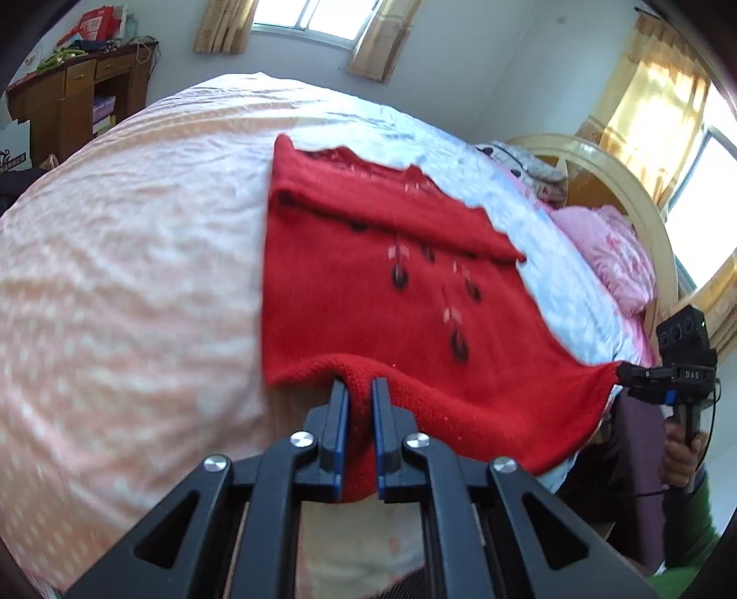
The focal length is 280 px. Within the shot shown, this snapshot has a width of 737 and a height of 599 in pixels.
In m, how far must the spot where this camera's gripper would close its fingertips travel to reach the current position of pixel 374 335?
0.085

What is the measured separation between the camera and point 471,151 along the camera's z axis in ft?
3.703

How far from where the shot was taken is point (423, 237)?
0.309 metres

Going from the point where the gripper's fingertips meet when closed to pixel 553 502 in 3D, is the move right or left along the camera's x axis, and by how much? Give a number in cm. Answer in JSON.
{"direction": "right", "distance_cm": 5.0}

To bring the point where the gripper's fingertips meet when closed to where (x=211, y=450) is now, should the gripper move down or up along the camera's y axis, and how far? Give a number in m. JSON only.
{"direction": "down", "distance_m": 0.042}

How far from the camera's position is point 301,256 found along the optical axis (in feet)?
0.755

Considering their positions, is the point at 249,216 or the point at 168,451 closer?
the point at 168,451

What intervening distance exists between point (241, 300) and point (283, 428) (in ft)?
0.307

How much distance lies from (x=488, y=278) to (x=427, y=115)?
2.181 metres

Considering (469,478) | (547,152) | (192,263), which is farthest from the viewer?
(547,152)

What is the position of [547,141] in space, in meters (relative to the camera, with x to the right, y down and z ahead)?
(1.216, -1.114, 1.256)

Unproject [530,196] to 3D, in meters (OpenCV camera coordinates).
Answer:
(0.722, -0.494, 0.956)

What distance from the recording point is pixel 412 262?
0.280 meters

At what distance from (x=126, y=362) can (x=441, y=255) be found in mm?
316

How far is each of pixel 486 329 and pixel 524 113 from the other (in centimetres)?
216.5

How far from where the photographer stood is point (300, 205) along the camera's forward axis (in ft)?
0.859

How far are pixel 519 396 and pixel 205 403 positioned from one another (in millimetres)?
263

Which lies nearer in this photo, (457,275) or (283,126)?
(457,275)

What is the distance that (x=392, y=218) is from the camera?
0.299 m

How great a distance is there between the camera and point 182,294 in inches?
6.64

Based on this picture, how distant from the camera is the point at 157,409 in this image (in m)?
0.124

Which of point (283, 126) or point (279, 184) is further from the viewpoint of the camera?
point (283, 126)

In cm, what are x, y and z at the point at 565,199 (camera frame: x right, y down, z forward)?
(117.9, -65.5, 119.2)

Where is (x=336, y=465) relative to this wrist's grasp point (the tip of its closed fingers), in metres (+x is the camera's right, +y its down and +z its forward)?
(-0.006, 0.008, -0.059)

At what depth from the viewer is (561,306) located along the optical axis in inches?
16.33

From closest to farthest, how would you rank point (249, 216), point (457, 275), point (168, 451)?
1. point (168, 451)
2. point (249, 216)
3. point (457, 275)

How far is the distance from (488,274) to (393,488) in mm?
324
